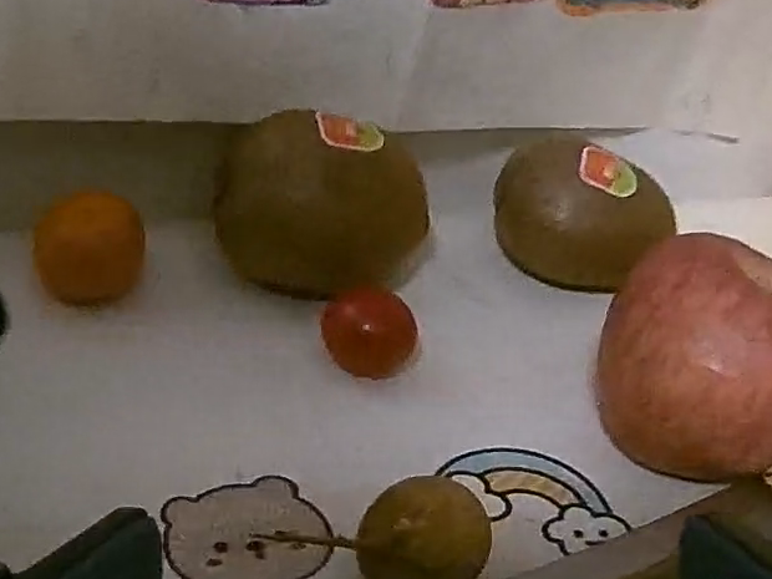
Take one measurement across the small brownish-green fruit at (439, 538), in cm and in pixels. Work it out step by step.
Real span ≈ 2.9 cm
Edge pixels: (355, 546), (492, 533)
Span in pixels = √((492 − 355)² + (546 − 533)²) = 138 px
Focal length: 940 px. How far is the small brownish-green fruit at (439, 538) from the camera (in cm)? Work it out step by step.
Distance = focal length × real span / span in pixels = 940 × 2.9 / 138 = 19.8 cm
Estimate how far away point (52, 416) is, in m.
0.217
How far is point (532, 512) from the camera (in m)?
0.228
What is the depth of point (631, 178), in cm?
30.5
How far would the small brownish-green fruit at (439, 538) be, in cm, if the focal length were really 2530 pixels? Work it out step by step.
Distance = focal length × real span / span in pixels = 2530 × 2.9 / 138 = 53.2 cm
